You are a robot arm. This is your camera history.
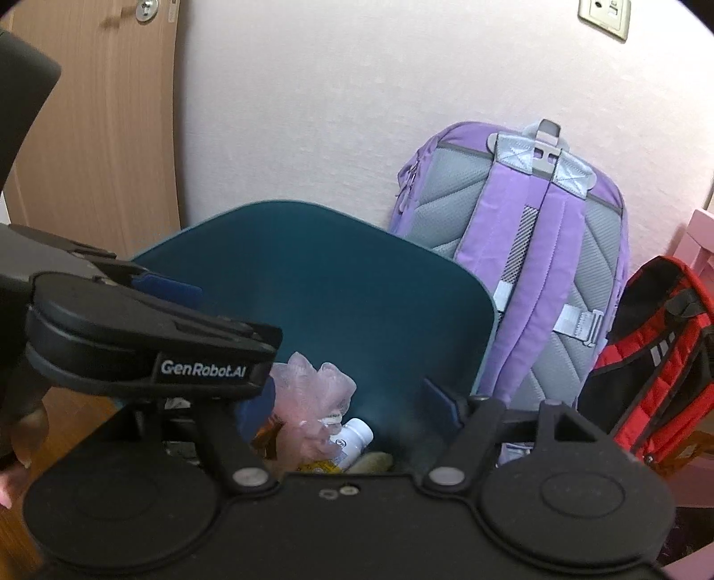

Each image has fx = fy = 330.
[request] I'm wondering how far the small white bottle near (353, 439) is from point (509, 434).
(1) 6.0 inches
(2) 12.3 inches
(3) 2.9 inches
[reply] (2)
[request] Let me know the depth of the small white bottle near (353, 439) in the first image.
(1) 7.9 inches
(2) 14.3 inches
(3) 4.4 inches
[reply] (2)
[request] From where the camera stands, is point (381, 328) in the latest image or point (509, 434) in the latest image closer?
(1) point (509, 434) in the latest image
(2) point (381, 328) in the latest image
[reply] (1)
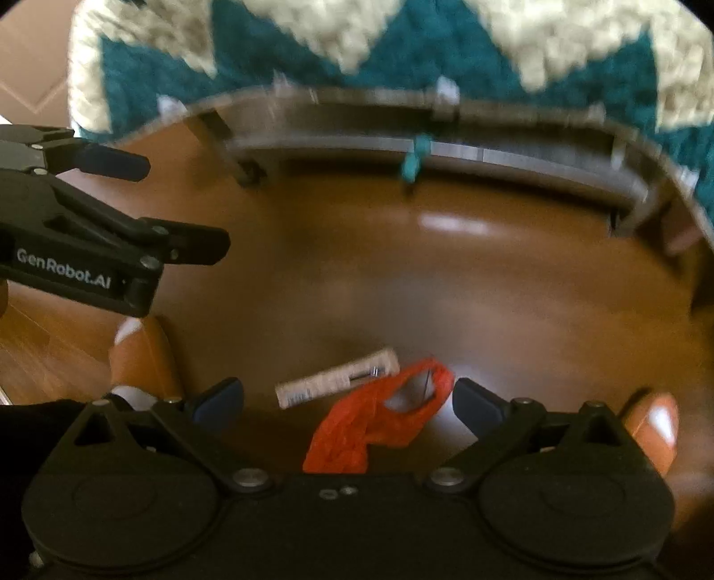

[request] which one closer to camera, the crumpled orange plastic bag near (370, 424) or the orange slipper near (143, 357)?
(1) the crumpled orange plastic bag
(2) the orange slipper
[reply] (1)
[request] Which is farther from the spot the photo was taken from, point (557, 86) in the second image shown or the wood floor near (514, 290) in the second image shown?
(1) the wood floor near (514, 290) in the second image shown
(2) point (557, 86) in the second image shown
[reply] (1)
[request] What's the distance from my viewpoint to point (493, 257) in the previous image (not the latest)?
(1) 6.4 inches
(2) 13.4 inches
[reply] (2)
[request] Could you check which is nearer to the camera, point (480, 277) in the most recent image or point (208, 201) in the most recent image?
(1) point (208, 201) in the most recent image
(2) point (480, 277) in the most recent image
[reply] (2)
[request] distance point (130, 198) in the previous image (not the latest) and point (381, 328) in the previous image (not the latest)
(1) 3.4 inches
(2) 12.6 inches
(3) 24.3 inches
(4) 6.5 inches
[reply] (3)
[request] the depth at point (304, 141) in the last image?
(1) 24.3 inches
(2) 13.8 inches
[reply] (2)
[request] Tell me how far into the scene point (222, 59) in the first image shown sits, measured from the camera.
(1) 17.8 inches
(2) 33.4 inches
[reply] (1)
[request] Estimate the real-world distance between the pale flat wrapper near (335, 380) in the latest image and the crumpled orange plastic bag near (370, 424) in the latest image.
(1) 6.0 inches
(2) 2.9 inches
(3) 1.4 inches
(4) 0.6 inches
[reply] (2)
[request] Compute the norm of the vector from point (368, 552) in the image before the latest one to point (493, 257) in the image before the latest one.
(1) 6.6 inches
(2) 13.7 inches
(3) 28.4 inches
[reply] (2)
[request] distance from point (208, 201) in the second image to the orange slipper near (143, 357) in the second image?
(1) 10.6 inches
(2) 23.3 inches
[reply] (1)
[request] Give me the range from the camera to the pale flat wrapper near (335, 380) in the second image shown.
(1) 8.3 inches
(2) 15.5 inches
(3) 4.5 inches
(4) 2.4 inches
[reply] (2)
